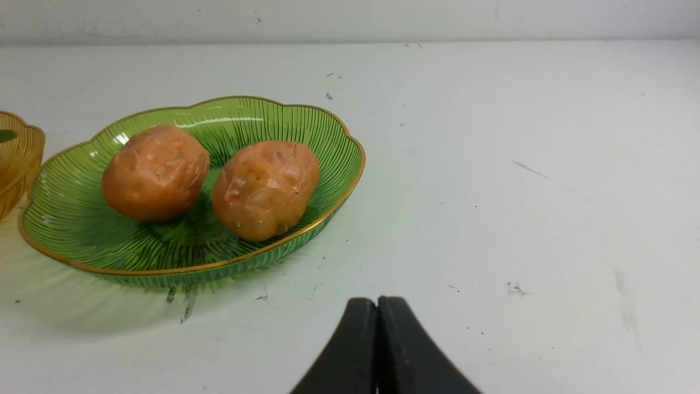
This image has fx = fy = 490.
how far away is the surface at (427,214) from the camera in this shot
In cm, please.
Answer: In camera coordinates, the surface at (427,214) has a depth of 38.9 cm.
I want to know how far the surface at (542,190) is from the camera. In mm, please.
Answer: From the lens, the surface at (542,190) is about 412 mm away.
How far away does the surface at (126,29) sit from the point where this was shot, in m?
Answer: Measured from the camera, the surface at (126,29) is 0.752 m away.
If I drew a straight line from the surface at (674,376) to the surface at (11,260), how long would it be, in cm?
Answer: The Euclidean distance from the surface at (674,376) to the surface at (11,260) measures 43.2 cm.
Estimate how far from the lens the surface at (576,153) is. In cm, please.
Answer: In camera coordinates, the surface at (576,153) has a depth of 45.8 cm.
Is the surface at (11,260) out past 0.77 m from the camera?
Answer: no
